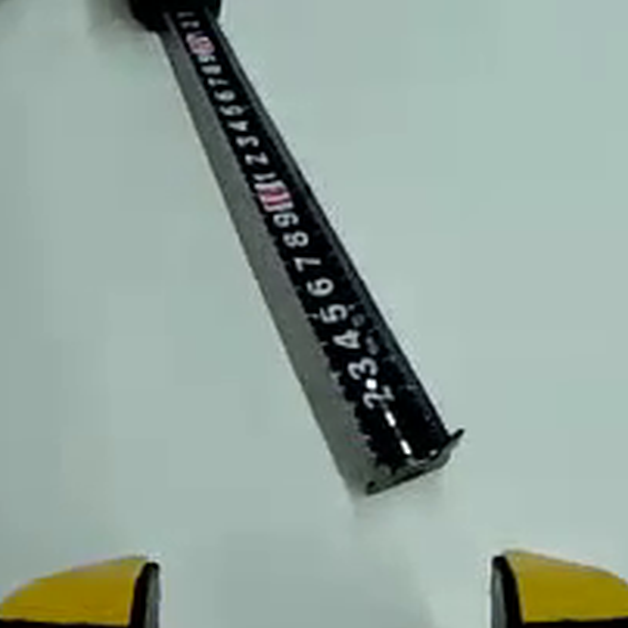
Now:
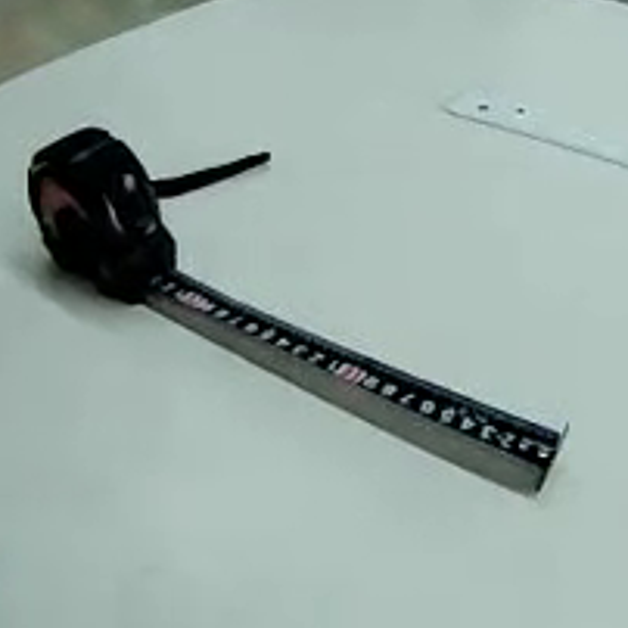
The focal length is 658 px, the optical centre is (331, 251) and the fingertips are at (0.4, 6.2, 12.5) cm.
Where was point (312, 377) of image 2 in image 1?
[234, 181]
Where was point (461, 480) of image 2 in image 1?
[298, 410]
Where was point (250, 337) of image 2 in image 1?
[215, 104]
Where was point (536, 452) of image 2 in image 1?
[402, 441]
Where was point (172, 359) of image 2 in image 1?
[135, 99]
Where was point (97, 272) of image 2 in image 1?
out of view
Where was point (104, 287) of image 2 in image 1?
[132, 1]
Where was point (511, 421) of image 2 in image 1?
[404, 375]
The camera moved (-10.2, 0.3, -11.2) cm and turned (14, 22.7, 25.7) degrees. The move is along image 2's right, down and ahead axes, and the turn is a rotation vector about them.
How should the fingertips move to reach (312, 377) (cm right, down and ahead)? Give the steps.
Match in image 1: (234, 181)
Lens distortion: small
With the camera's turn undone = (234, 181) rotated by (-14, -22.7, -25.7) degrees = (-47, 464)
Disparity in x = -47 - 312 = -359 px
Pixels from centre = -47 - 331 = -378 px
Depth = (focal length * move right - pixels from centre * move ahead) / disparity = (658 * (-10.2) - (-378) * (-11.2)) / (-359) = (-6711.6 - 4233.6) / (-359) = -10945.2 / (-359) = 30.5 cm
Right of the camera = (x - centre x) * depth / focal length = (312 - 331) * 30.5 / 658 = -0.9 cm
Down from the camera = (y - centre y) * depth / focal length = (377 - 251) * 30.5 / 658 = 5.8 cm
From the fingertips = (right, down, depth) - fingertips = (-0.9, 5.8, 30.5) - (0.4, 6.2, 12.5) = (-1.3, -0.4, 18.0) cm
Between the fingers? no
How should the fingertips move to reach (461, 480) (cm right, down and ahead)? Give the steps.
Match in image 1: (298, 410)
Lens distortion: large, but it has little effect on this depth
With the camera's turn undone = (298, 410) rotated by (-14, -22.7, -25.7) degrees = (139, 677)
Disparity in x = 139 - 461 = -322 px
Pixels from centre = 139 - 331 = -192 px
Depth = (focal length * move right - pixels from centre * move ahead) / disparity = (658 * (-10.2) - (-192) * (-11.2)) / (-322) = (-6711.6 - 2150.4) / (-322) = -8862 / (-322) = 27.5 cm
Right of the camera: about 5.8 cm
Down from the camera: about 10.1 cm
From the fingertips = (right, down, depth) - fingertips = (5.8, 10.1, 27.5) - (0.4, 6.2, 12.5) = (5.4, 3.9, 15.0) cm
Between the fingers? no
